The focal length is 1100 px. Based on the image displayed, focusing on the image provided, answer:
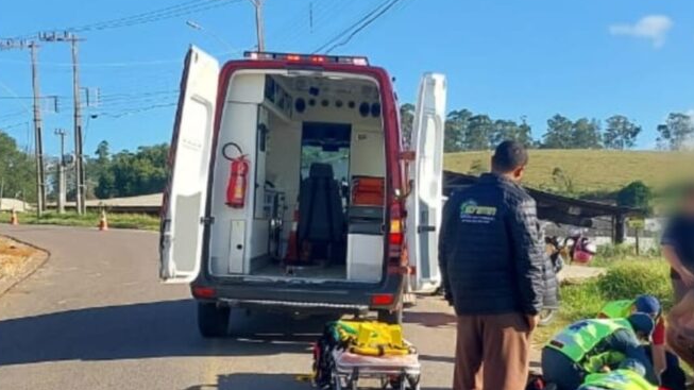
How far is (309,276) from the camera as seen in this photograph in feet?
38.5

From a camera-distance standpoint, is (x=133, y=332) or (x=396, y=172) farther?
(x=133, y=332)

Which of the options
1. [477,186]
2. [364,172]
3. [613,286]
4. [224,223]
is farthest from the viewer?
[613,286]

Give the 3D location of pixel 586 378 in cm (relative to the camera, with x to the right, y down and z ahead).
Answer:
(160, 123, 724)

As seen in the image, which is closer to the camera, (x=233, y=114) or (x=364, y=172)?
(x=233, y=114)

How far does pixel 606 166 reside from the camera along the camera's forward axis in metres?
59.2

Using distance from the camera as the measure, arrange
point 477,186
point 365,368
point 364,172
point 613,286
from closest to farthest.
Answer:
point 477,186 → point 365,368 → point 364,172 → point 613,286

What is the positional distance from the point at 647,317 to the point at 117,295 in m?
10.8

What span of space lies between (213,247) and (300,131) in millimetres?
3434

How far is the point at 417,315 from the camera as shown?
47.9 ft

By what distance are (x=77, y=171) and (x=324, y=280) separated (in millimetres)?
58683

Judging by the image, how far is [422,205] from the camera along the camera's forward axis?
35.5 feet

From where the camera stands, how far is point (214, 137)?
11.0 meters

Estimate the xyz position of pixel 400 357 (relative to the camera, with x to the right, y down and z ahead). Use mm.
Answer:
(395, 1207, 8095)

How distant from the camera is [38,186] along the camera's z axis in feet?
228

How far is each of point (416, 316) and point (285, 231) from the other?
2077 millimetres

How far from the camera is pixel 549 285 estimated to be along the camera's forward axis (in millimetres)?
6559

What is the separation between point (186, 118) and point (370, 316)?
3.02 meters

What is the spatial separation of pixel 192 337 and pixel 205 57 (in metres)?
3.25

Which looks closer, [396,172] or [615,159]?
[396,172]

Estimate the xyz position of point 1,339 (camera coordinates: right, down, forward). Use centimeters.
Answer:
(-387, 162, 1240)

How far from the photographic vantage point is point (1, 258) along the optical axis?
27167 mm

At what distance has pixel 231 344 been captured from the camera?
11.5m
